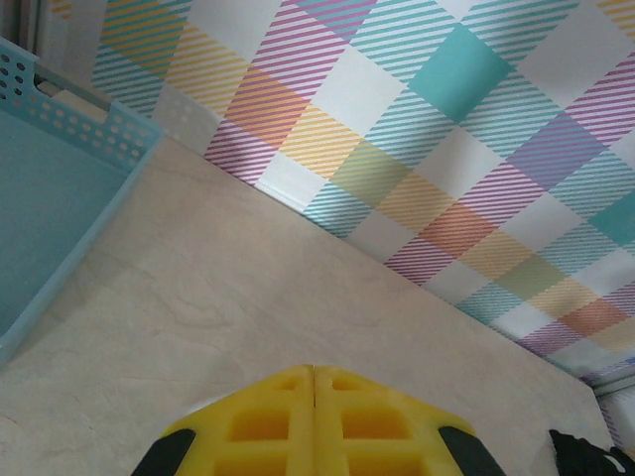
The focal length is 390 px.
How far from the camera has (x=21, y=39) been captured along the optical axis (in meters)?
0.473

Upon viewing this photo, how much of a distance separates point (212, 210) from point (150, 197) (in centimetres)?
8.2

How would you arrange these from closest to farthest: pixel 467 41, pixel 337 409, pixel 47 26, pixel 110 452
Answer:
pixel 337 409 → pixel 110 452 → pixel 467 41 → pixel 47 26

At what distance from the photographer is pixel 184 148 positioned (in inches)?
22.46

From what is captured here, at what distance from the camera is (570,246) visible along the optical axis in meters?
0.612

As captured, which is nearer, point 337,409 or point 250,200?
point 337,409

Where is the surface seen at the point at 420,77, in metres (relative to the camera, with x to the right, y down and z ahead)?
(0.131, -0.196, 0.469)

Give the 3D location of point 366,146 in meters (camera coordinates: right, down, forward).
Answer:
(0.076, -0.129, 0.540)

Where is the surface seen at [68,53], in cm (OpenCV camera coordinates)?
(-31.6, -24.3, 50.1)

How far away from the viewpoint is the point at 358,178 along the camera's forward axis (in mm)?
575

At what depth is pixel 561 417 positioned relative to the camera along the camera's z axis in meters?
0.690

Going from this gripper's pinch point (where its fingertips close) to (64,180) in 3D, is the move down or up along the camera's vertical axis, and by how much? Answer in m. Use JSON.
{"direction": "up", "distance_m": 0.100}

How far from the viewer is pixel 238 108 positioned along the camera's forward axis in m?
0.525

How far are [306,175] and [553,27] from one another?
0.343m

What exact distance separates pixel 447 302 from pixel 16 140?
0.696 m

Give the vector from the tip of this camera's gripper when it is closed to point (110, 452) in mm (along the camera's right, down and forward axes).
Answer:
(-163, 137, 218)

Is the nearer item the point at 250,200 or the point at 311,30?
the point at 311,30

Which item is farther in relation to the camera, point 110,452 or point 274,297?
point 274,297

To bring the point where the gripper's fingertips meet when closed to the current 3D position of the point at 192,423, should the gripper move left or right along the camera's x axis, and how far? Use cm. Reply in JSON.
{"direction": "left", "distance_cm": 2.1}

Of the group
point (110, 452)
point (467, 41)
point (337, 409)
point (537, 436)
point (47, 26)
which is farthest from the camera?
point (537, 436)

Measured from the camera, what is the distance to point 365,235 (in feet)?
2.120

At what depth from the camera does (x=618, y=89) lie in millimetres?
450

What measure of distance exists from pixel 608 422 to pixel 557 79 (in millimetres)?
724

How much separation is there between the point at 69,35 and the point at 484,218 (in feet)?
2.045

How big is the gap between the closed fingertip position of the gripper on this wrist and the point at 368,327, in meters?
0.482

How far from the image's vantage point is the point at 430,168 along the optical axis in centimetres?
55.0

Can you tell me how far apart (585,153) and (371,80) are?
0.299m
